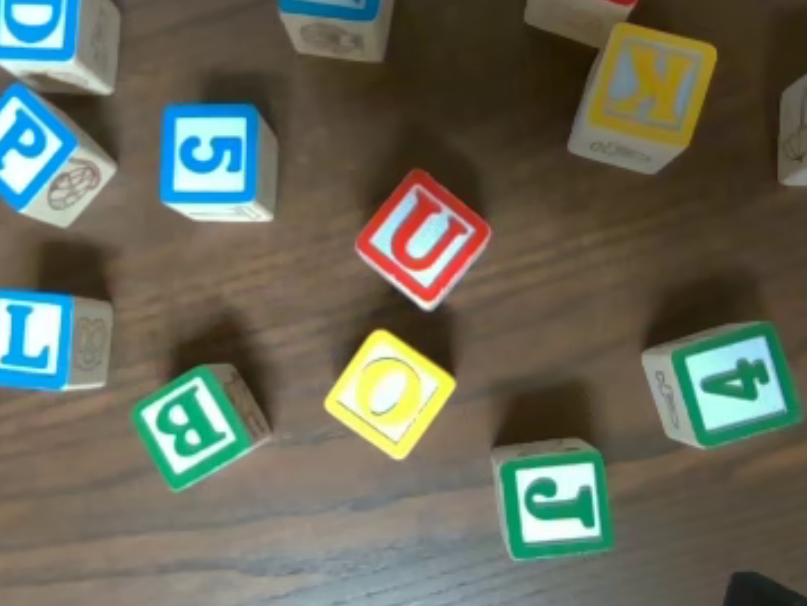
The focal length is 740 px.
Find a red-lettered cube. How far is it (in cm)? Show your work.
Location: (423, 240)
Endpoints: (390, 282), (457, 199)
Size in the image = √((457 - 390)² + (282 - 199)²) = 107 px
Actual size ≈ 3.1 cm
Depth = focal length · actual size / size in the image = 740 · 3.1 / 107 = 21.4 cm
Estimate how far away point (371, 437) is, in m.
0.222
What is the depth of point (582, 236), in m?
0.242
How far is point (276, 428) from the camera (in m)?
0.255
